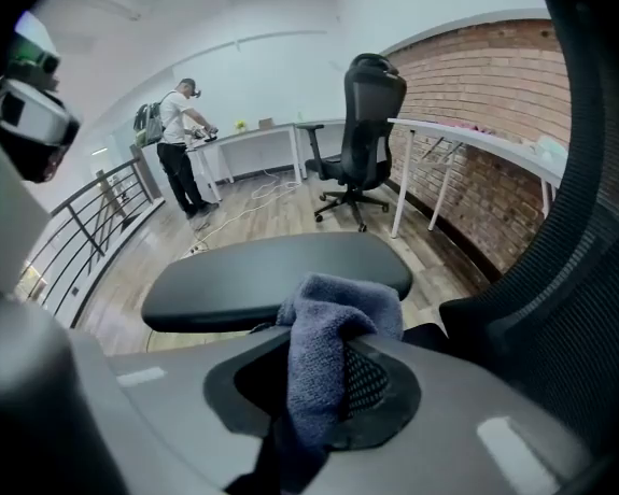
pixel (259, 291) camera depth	12 cm.
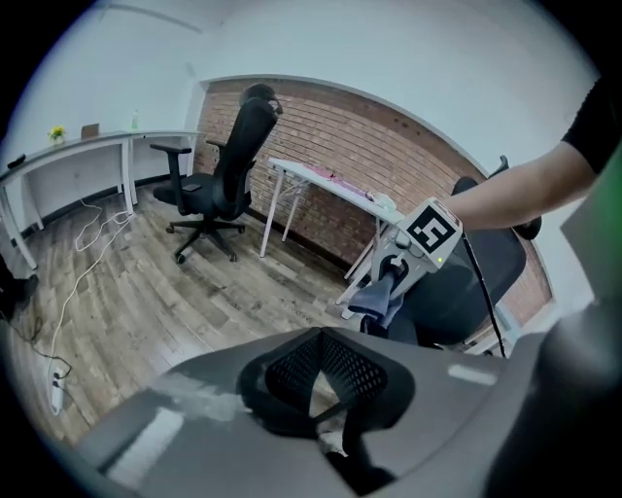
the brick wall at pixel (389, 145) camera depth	87 cm.
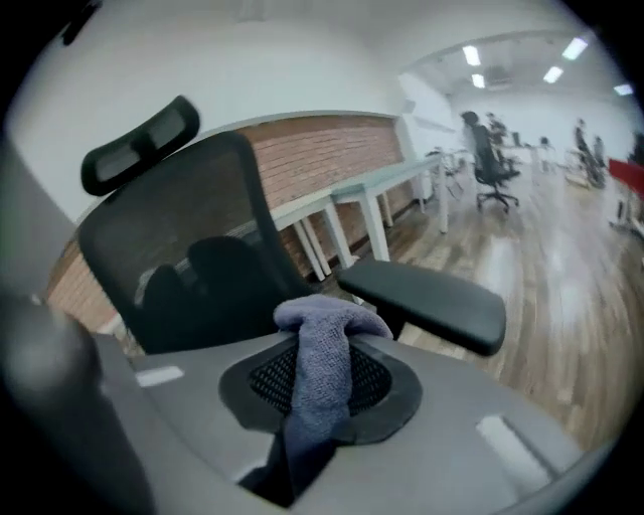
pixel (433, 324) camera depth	13 cm.
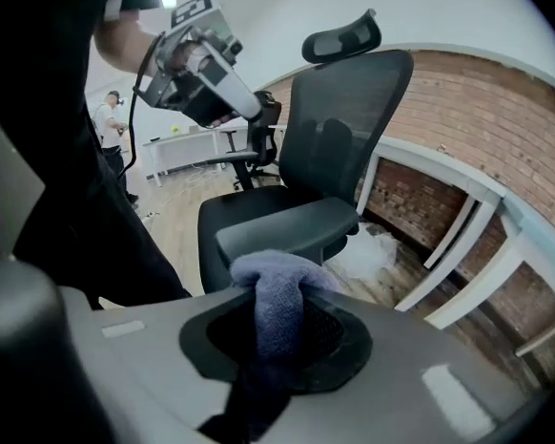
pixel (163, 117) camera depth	190 cm.
